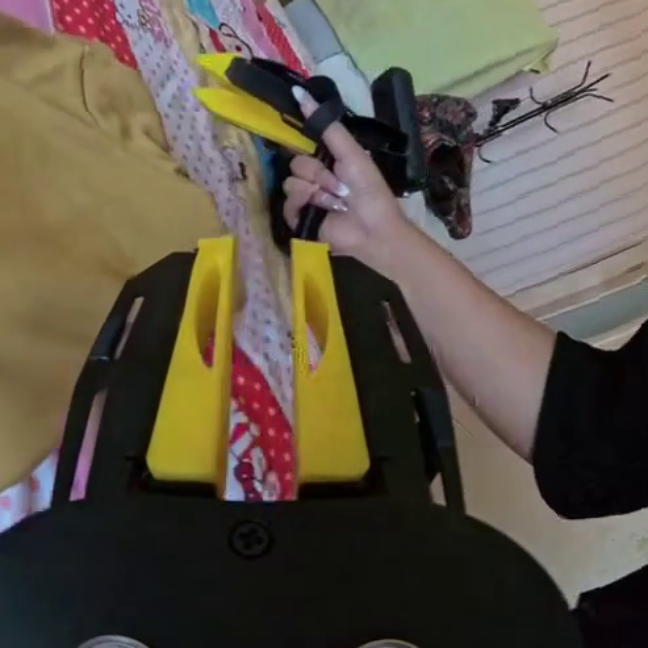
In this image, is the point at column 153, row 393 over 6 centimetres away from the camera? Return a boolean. True
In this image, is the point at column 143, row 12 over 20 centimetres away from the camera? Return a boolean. True
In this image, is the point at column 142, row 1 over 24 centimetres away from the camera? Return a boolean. True
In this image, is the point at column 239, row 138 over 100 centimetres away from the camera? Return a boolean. False
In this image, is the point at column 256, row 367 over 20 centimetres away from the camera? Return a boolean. True
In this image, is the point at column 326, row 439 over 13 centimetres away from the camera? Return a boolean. False
